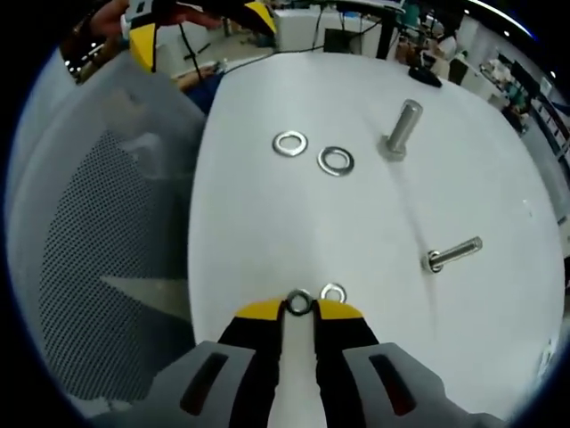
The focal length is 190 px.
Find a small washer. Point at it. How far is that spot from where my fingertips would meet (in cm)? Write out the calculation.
Where the fingertips would meet: pixel (297, 304), depth ≈ 12.5 cm
Small washer: pixel (286, 152), depth ≈ 17.8 cm
Forward = object depth - fingertip depth = 17.8 - 12.5 = 5.3 cm
Right of the fingertips ≈ -0.9 cm
Down from the fingertips ≈ -12.6 cm
Straight-line distance = sqrt(forward^2 + right^2 + down^2) = sqrt(5.3^2 + (-0.9)^2 + (-12.6)^2) = 13.7 cm
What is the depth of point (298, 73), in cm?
25.9
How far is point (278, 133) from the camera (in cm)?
19.2
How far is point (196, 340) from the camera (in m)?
0.111
